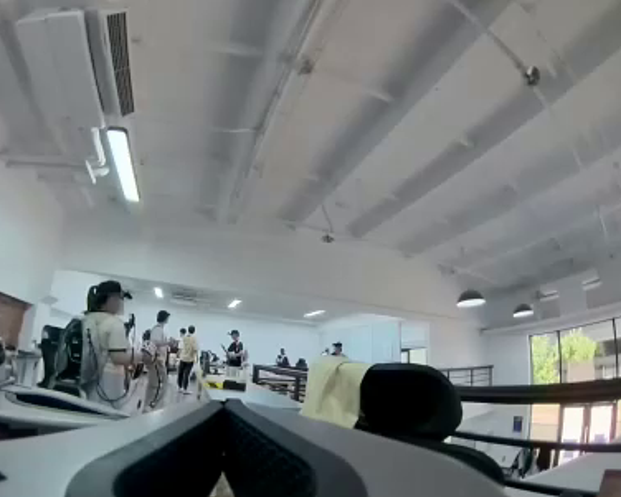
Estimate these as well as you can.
Question: From this vantage point, how far off is the spot at pixel (425, 208) in cm? Just the number.
Answer: 424

Question: Can the camera see the garment right now?
Answer: Yep.

